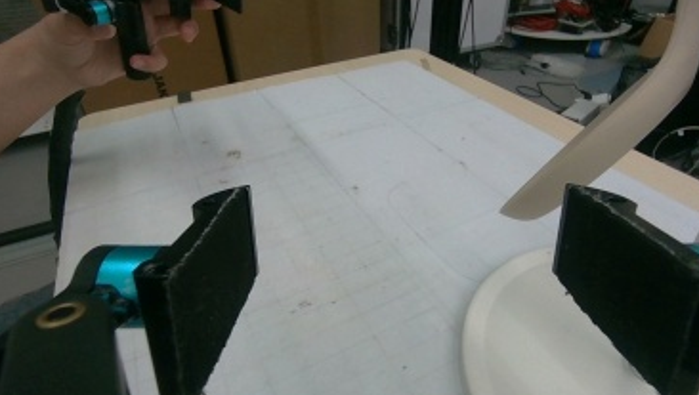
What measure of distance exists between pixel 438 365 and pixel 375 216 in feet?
0.495

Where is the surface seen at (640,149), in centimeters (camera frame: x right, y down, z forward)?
(117.9, -19.3, 163.0)

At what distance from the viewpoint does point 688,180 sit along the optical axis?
395 mm

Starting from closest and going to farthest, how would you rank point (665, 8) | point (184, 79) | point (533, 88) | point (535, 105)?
point (535, 105) → point (184, 79) → point (533, 88) → point (665, 8)

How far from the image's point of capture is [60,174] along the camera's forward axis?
1.520 ft

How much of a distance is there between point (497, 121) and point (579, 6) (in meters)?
3.237

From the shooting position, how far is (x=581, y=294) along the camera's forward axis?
89 mm

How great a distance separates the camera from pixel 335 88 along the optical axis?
62.9 centimetres

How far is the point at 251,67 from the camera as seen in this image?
1.968 meters

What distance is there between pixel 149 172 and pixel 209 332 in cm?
42.3

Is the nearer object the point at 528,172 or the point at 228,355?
the point at 228,355

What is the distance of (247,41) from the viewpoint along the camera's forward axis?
1896 millimetres

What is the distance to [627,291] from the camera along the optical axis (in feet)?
0.246

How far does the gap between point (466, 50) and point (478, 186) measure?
101.05 inches

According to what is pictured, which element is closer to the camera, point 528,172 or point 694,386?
point 694,386

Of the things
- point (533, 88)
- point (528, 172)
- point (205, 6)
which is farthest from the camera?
point (533, 88)

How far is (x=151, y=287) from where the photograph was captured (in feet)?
0.217

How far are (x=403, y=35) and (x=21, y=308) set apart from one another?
1.382 metres

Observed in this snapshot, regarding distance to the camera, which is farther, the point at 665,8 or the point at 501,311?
the point at 665,8

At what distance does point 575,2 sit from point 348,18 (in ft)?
6.630

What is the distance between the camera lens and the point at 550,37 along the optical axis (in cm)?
287.8

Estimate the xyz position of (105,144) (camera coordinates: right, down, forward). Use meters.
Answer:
(-0.297, -0.065, 0.514)

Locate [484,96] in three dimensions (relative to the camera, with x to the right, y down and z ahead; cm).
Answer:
(19.9, -14.9, 60.4)
